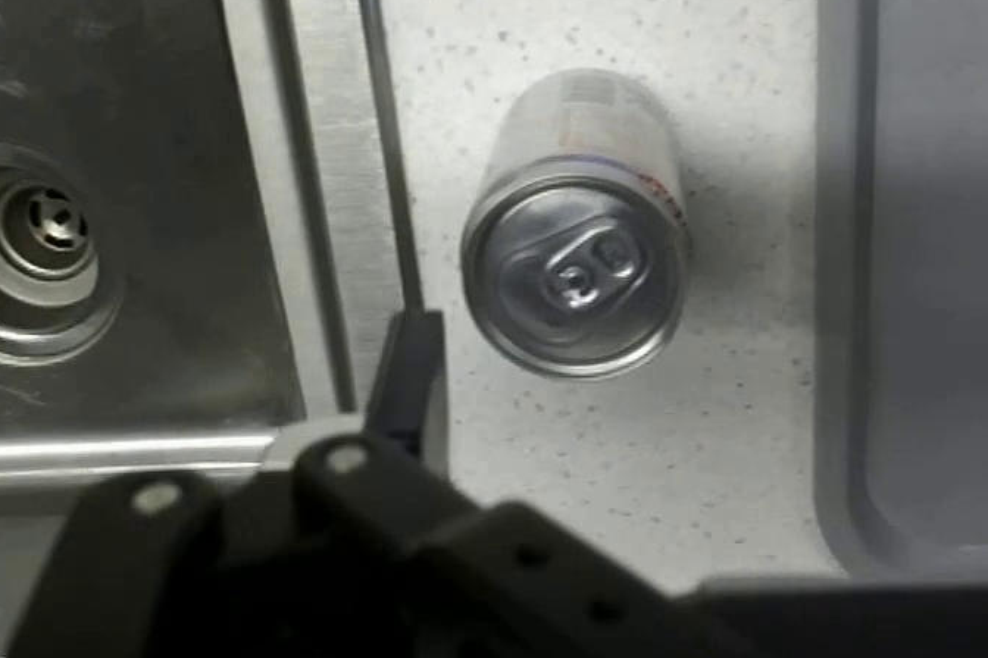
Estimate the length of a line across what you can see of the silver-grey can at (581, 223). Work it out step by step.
Real size ≈ 5.2 cm
Edge pixels: (473, 210), (689, 237)
Size in pixels = √((689 - 473)² + (237 - 210)²) = 218 px
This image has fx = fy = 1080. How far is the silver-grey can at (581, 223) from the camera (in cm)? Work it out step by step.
Depth = focal length × real size / size in pixels = 1080 × 5.2 / 218 = 25.8 cm
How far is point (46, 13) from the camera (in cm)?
46.0
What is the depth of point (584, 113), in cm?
29.0
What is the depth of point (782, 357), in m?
0.369
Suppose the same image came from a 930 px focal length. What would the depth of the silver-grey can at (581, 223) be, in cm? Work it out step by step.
Depth = focal length × real size / size in pixels = 930 × 5.2 / 218 = 22.2 cm
